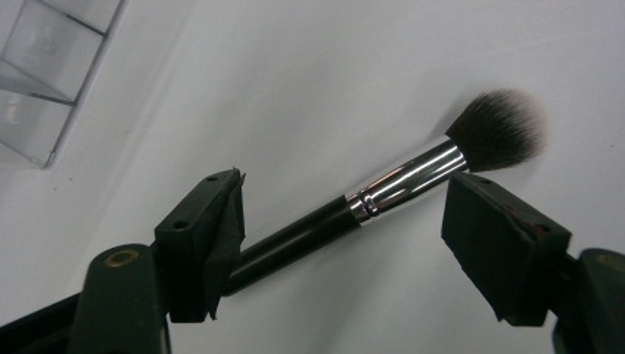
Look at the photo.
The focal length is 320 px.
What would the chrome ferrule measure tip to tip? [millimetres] 52
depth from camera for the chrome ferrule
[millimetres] 136
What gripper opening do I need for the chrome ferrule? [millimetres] 16
